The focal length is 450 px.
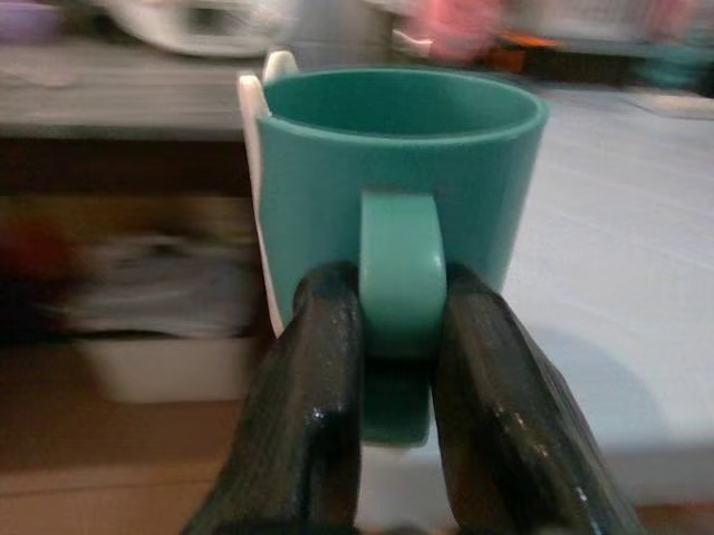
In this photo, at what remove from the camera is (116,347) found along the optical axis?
36.07 inches

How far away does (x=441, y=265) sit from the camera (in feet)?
0.25

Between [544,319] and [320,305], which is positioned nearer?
[320,305]

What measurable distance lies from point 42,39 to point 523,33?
2.972 feet

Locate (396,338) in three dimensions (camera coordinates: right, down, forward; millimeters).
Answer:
(6, 13, 76)

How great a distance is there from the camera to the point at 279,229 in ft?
0.36

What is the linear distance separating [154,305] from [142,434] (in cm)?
28.2

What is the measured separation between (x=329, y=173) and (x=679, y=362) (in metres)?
0.21

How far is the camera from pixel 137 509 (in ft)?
2.74

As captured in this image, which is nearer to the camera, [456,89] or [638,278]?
[456,89]

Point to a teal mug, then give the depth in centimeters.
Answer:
(396, 167), 8.7 centimeters

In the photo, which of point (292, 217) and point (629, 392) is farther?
point (629, 392)

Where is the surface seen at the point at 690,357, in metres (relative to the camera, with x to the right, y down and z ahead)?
(0.156, 0.046, 0.217)

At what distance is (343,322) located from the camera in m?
0.07

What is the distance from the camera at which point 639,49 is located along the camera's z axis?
861mm

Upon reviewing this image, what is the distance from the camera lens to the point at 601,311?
0.805 ft

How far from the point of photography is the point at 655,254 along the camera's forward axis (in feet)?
1.00
